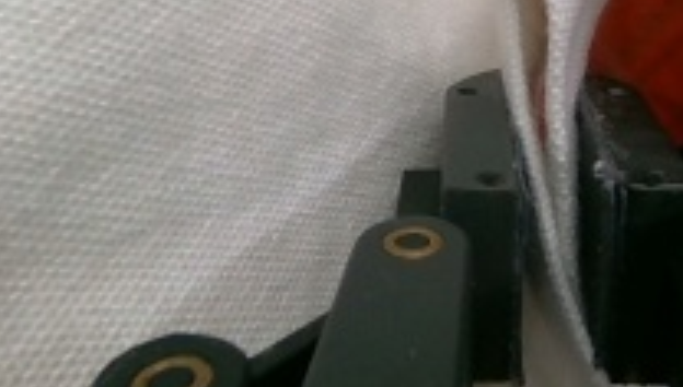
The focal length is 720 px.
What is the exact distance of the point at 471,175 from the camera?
8.3 centimetres

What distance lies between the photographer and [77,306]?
9.6 centimetres

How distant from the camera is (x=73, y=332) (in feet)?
0.315

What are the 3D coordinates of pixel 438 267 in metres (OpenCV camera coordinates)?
(0.010, 0.007, 0.070)

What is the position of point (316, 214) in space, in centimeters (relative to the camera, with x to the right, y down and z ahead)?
(-0.3, 0.3, 11.3)

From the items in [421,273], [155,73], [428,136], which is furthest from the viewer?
[428,136]

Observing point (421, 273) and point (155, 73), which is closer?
point (421, 273)

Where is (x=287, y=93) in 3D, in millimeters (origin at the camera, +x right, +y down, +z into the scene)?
(-8, -15, 108)

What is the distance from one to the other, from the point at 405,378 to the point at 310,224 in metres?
0.055

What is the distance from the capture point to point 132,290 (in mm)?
100

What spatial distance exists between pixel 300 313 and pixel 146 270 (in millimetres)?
23

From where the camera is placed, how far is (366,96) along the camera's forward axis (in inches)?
4.66

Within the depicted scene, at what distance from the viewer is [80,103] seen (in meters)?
0.091

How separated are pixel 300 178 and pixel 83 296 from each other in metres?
0.033

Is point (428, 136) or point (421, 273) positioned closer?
point (421, 273)

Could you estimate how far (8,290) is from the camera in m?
0.092

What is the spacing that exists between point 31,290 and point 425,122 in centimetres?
6.6

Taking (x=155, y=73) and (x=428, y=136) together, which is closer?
(x=155, y=73)

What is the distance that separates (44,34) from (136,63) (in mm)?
11

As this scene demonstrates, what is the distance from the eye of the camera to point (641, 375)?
0.263 feet

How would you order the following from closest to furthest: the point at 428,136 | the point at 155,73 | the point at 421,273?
the point at 421,273 < the point at 155,73 < the point at 428,136

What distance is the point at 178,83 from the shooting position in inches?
3.87
